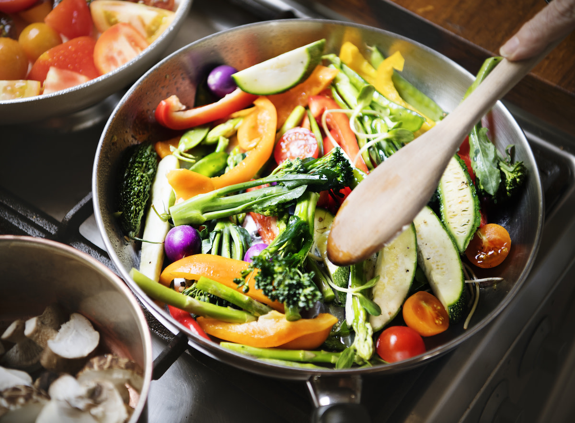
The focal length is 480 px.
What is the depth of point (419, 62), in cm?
39.0
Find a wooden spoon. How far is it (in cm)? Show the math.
Position in the image: (414, 172)
Opposite edges: (329, 259), (557, 40)
Span in pixels = √((557 - 329)² + (259 - 40)²) = 316 px
Real span ≈ 16.7 cm
Distance = focal length × real span / span in pixels = 480 × 16.7 / 316 = 25.4 cm
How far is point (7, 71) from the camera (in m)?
0.358
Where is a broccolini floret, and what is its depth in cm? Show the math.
Position in the image: (271, 192)
Opposite edges: (171, 217), (350, 166)
Span in pixels = √((350 - 171)² + (217 - 166)²) = 186 px
Real span ≈ 12.5 cm
Distance = focal length × real span / span in pixels = 480 × 12.5 / 186 = 32.3 cm
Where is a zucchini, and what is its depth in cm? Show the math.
Position in the image: (155, 222)
Opposite edges: (149, 277), (167, 155)
Span in pixels = √((167 - 149)² + (277 - 155)²) = 123 px
Real span ≈ 8.5 cm
Distance = focal length × real span / span in pixels = 480 × 8.5 / 123 = 33.2 cm
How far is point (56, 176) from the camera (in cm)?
37.8
